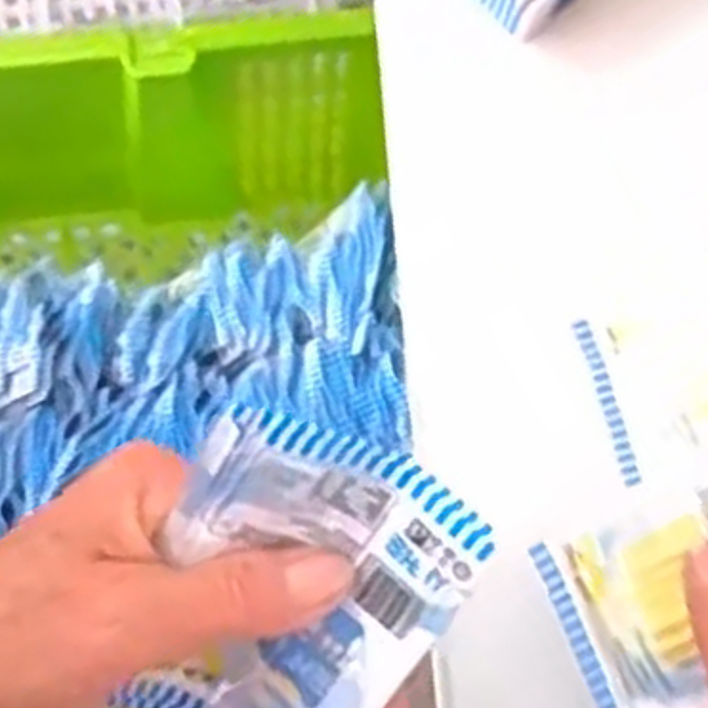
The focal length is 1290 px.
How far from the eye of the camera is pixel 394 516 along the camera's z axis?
321mm

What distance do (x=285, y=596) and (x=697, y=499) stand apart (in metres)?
0.13

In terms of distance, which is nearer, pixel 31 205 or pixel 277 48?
pixel 277 48

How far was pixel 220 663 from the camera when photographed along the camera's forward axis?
1.178 feet

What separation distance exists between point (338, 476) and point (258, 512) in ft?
0.08

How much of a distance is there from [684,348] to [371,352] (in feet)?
0.97

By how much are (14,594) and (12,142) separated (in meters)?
0.51

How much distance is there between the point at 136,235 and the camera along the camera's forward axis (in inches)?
34.09

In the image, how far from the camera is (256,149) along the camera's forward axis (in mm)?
821

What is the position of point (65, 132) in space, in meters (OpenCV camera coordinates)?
(-0.174, -0.134, 0.773)

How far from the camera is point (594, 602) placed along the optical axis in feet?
1.30

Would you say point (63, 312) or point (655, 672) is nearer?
point (655, 672)

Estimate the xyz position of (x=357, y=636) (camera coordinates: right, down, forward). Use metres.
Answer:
(0.001, 0.072, 0.332)

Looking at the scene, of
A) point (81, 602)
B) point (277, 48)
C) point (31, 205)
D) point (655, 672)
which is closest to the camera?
point (81, 602)

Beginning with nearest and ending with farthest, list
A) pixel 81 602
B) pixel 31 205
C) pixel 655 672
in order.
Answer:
pixel 81 602 → pixel 655 672 → pixel 31 205

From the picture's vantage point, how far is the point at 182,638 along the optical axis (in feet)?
1.04

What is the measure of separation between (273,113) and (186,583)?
511 mm

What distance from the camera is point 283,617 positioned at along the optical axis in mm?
325

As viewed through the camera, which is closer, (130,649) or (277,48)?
(130,649)

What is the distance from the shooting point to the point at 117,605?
31.1 centimetres

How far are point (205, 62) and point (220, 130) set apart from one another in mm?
72

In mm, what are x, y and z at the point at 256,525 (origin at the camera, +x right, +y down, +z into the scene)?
(-25, 43, 328)

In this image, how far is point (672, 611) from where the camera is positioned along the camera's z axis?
0.38 m
